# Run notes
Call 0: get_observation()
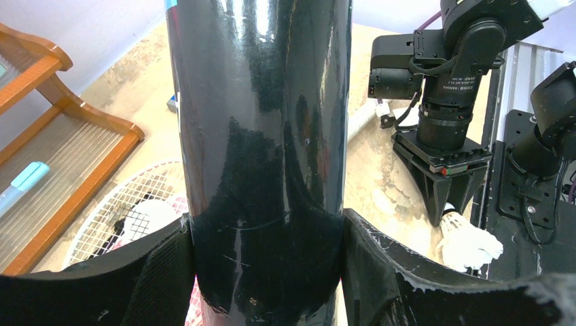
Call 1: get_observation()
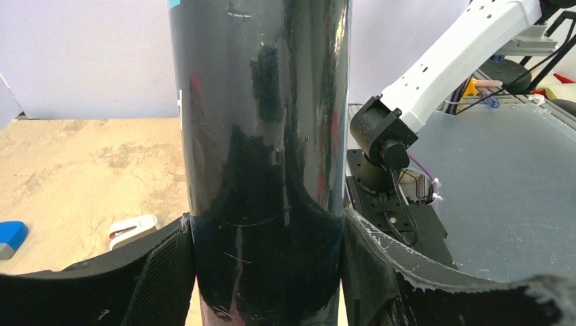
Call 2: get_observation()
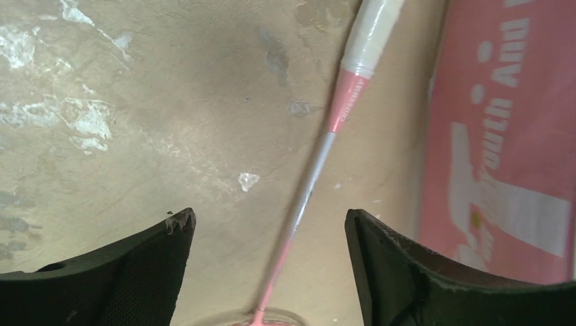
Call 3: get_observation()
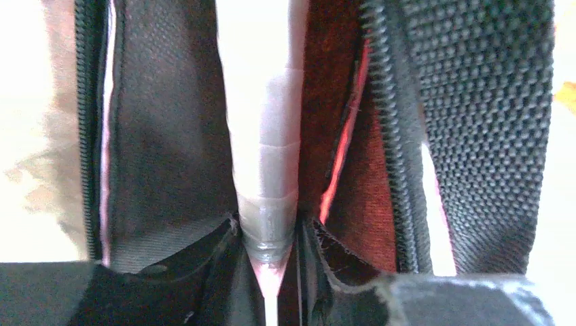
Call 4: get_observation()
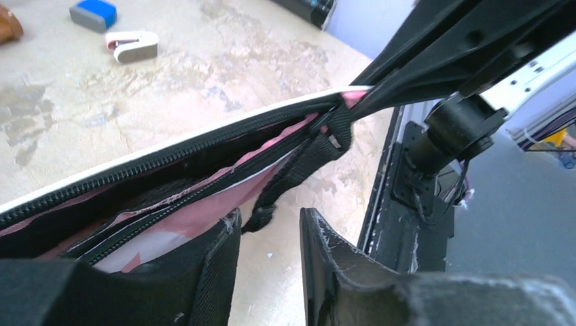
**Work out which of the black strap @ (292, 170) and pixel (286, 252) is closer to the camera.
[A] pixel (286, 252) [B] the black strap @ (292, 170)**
[B] the black strap @ (292, 170)

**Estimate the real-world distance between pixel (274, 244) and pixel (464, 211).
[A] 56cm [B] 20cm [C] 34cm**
[C] 34cm

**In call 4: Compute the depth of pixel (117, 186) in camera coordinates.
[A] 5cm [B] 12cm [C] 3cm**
[B] 12cm

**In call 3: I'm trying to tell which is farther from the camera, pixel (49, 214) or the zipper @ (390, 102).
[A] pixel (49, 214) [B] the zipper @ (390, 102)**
[A] pixel (49, 214)

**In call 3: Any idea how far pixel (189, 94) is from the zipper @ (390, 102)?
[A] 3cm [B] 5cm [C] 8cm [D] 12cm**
[C] 8cm

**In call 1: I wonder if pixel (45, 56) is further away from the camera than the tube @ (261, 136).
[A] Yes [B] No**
[A] Yes

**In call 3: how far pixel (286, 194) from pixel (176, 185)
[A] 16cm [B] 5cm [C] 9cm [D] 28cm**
[B] 5cm

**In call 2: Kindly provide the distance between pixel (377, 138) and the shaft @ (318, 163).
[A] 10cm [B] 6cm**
[B] 6cm

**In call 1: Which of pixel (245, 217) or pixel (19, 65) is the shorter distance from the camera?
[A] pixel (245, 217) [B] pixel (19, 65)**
[A] pixel (245, 217)

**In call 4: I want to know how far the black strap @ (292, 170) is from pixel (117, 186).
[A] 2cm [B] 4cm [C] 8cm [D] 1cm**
[C] 8cm

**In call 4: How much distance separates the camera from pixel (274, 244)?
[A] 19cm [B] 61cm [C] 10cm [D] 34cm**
[D] 34cm

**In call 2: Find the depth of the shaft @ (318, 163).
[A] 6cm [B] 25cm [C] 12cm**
[B] 25cm

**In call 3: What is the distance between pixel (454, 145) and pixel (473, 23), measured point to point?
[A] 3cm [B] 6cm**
[A] 3cm

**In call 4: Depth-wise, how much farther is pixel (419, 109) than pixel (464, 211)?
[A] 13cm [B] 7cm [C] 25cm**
[A] 13cm

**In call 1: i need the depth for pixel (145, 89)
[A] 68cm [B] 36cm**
[A] 68cm

